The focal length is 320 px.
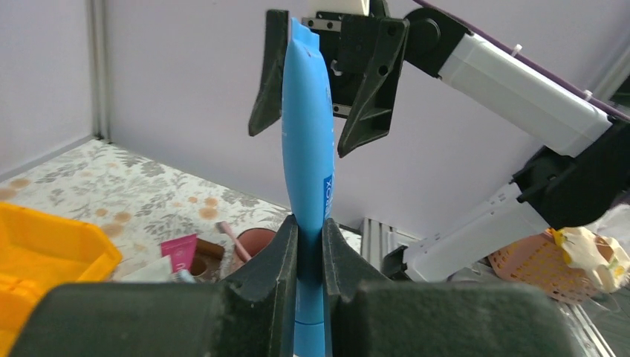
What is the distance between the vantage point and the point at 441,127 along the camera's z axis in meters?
0.725

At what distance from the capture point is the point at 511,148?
0.722 m

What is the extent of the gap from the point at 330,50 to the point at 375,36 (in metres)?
0.052

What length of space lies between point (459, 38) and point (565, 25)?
43.5 centimetres

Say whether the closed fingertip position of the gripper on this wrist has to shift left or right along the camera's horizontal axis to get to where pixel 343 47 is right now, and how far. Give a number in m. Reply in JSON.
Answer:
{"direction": "right", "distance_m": 0.028}

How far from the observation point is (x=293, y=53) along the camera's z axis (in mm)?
112

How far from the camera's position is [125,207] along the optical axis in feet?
2.083

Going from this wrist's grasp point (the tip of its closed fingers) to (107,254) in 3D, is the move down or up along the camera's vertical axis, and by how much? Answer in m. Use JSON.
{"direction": "down", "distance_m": 0.093}

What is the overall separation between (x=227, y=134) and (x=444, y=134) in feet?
1.719

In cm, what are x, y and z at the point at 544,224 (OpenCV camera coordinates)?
(28.3, 5.3, 39.3)

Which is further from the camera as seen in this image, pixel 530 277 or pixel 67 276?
pixel 530 277

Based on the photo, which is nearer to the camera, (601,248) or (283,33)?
(283,33)

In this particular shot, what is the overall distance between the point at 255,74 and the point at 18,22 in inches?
16.77

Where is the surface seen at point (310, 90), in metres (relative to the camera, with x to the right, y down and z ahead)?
(-0.002, -0.033, 0.115)

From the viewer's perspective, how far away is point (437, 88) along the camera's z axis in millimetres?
687

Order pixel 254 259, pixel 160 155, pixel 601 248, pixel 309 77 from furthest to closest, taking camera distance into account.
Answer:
pixel 160 155
pixel 601 248
pixel 309 77
pixel 254 259

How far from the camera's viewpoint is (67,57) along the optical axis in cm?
67.9

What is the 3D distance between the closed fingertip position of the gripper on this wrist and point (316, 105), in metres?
0.056

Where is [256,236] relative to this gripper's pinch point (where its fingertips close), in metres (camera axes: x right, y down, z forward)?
(-0.094, 0.069, 0.363)

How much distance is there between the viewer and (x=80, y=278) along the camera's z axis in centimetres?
44.0

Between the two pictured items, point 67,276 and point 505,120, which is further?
point 505,120

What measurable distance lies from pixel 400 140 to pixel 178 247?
21.29 inches

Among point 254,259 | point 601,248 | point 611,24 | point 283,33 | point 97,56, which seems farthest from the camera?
point 97,56

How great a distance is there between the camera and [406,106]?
0.714 m

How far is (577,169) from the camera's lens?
1.145 feet

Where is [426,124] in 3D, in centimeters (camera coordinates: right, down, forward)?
(24.9, -13.0, 72.6)

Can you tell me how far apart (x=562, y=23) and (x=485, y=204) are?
1.389ft
